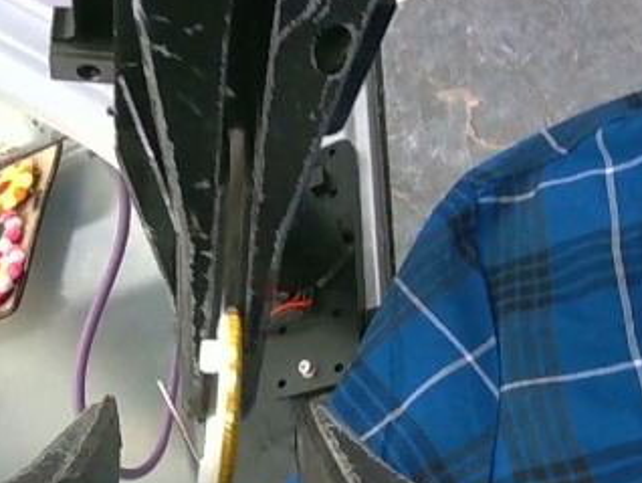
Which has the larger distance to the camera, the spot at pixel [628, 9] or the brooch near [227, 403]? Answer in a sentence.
In this photo, of the spot at pixel [628, 9] and the brooch near [227, 403], the more distant one is the spot at pixel [628, 9].

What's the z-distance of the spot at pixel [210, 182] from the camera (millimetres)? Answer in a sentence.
Relative to the camera, the spot at pixel [210, 182] sits at a depth of 157 millimetres.

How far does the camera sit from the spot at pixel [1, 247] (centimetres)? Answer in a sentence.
The camera is separated from the spot at pixel [1, 247] by 72.8 centimetres.

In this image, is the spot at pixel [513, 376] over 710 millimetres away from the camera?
nope

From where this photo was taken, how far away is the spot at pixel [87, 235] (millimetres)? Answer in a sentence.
Along the camera's viewing axis, the spot at pixel [87, 235] is 717 millimetres out.

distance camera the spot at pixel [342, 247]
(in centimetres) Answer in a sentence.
Looking through the camera, the spot at pixel [342, 247] is about 52.2 centimetres away.

